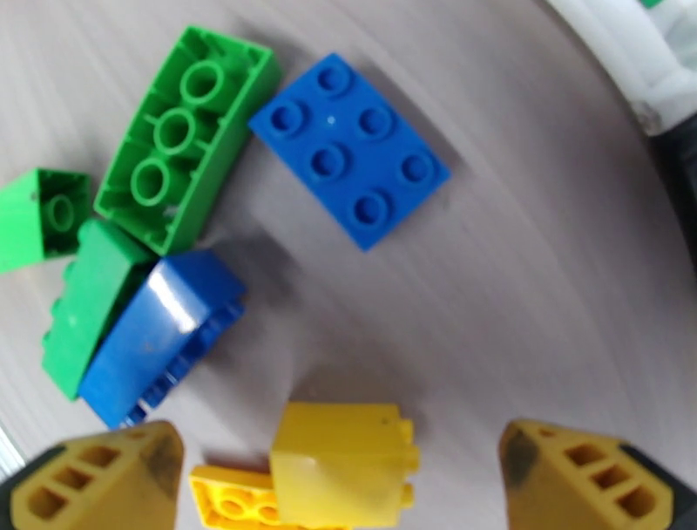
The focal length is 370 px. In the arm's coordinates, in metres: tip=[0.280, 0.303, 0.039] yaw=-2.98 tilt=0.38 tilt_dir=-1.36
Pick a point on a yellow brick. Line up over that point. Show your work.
Yellow brick: at (335, 475)
Where the gripper would land: (354, 443)
Offset right in the picture ≈ -0.005 m
Offset up in the picture ≈ -0.009 m
Picture right, in the arm's axes = (cos(yaw), sin(yaw)) = (cos(-2.98), sin(-2.98)) = (-0.987, -0.161)
Picture up, in the arm's axes = (-sin(yaw), cos(yaw)) = (0.161, -0.987)
Move = offset right · picture right + offset up · picture up = -0.005 · (-0.987, -0.161) + (-0.009) · (0.161, -0.987) = (0.003, 0.010) m
Goal = tip + move = (0.280, 0.303) + (0.003, 0.010) = (0.283, 0.313) m
Length of the move = √(0.003² + 0.010²) = 0.010 m
Lined up to begin with (within 0.02 m)? 0.010 < 0.02, so yes
